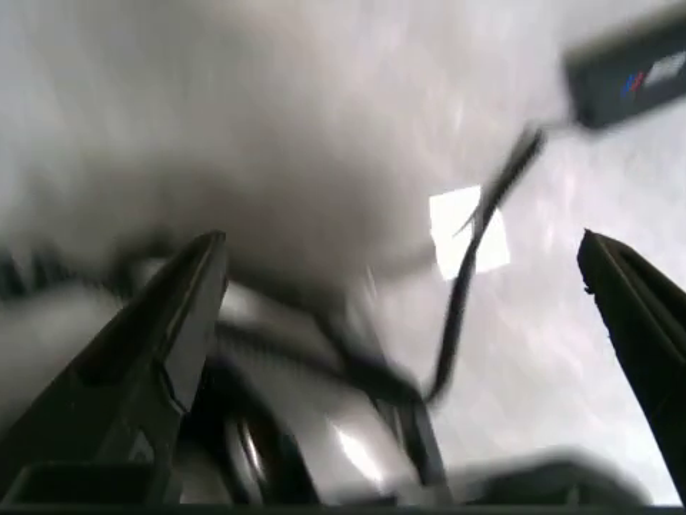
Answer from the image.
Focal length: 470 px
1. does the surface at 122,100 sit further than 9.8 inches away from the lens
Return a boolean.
true
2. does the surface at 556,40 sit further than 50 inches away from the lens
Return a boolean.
false
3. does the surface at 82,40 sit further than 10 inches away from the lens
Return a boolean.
true
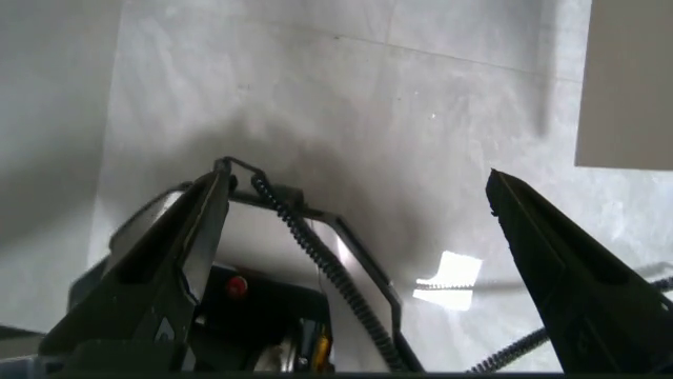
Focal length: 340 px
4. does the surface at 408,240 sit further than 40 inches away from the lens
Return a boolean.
false
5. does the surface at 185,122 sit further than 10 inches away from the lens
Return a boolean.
true
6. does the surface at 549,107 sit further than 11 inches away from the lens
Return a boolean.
true
